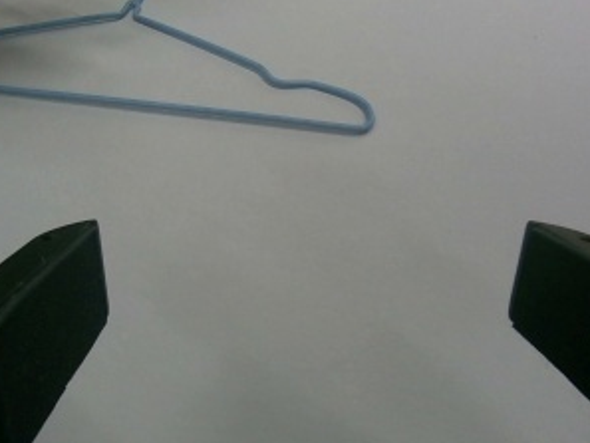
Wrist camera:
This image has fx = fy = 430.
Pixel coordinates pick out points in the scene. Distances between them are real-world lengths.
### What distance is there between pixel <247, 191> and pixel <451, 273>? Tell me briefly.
Around 11.3 cm, point to point.

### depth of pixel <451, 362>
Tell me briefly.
It's about 19.0 cm away.

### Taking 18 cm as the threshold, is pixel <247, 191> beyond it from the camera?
Yes.

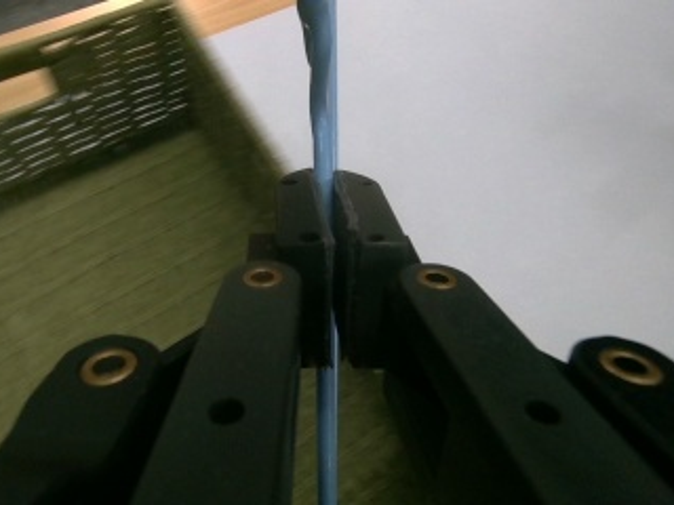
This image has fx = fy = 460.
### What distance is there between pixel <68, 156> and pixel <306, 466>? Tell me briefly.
Around 27.4 cm, point to point.

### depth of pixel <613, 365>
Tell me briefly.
It's about 6.6 cm away.

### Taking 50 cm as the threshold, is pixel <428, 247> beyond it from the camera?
No.

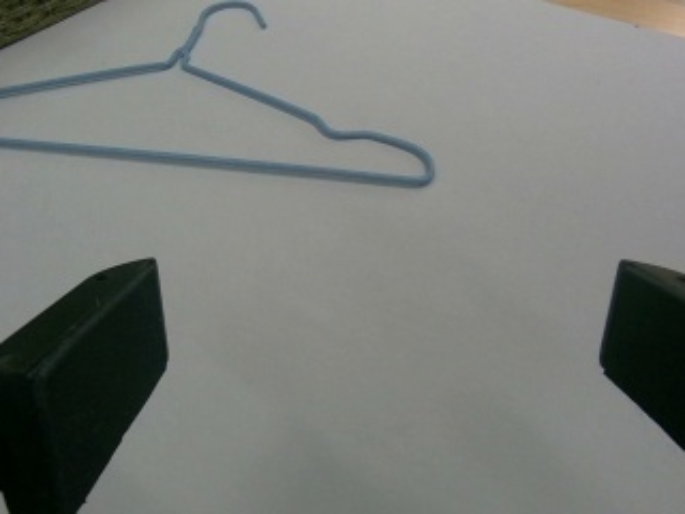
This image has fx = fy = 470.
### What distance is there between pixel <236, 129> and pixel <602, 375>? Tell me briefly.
Around 25.1 cm, point to point.

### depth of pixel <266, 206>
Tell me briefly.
It's about 26.6 cm away.

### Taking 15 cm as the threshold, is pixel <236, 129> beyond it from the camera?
Yes.

